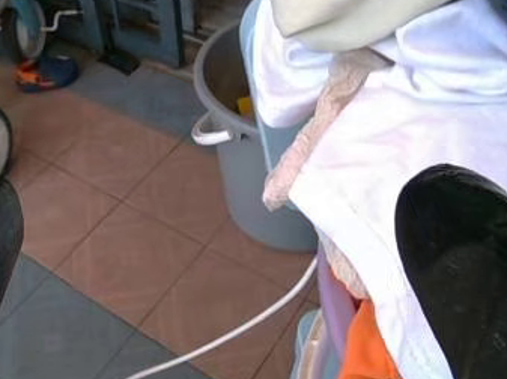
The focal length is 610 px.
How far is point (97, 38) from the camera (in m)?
1.32
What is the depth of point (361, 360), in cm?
23.9
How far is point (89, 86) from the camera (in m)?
1.29
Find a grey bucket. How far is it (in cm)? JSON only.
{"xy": [223, 131], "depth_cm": 82.5}
